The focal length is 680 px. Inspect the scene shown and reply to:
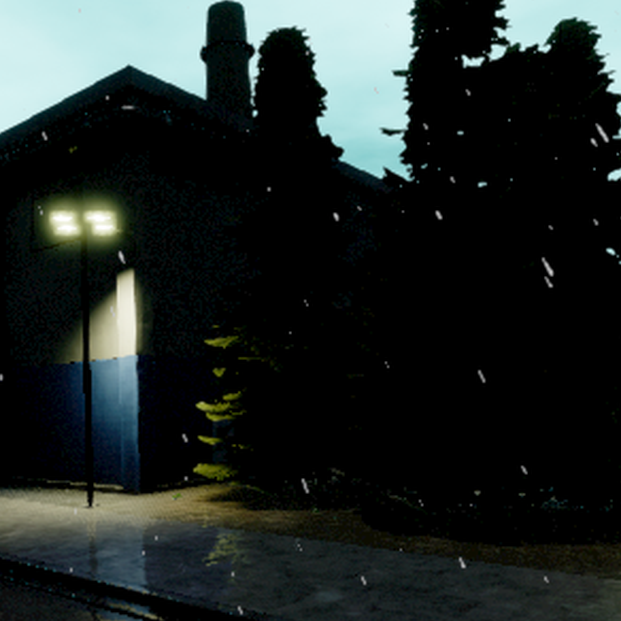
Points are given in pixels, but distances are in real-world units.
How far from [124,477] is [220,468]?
4221 mm

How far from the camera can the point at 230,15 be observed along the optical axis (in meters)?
43.7

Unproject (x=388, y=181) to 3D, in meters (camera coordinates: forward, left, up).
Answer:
(21.18, -2.07, 3.66)

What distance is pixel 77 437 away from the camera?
88.5ft

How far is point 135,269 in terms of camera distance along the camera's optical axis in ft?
82.6

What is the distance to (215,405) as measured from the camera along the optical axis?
22789 millimetres

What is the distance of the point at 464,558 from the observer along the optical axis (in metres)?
14.4

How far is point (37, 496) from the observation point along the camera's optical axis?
79.7 feet

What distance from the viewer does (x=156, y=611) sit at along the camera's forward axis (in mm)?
10721

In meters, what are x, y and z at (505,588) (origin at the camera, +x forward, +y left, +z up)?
(11.69, -3.15, -4.72)

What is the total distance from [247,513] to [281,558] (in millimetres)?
6462

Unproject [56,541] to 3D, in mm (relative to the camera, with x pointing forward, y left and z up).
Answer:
(15346, 6209, -5658)

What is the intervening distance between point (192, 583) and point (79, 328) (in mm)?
17913

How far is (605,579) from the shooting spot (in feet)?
40.3

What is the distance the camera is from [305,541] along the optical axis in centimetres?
1537

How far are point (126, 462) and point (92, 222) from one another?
29.4 feet
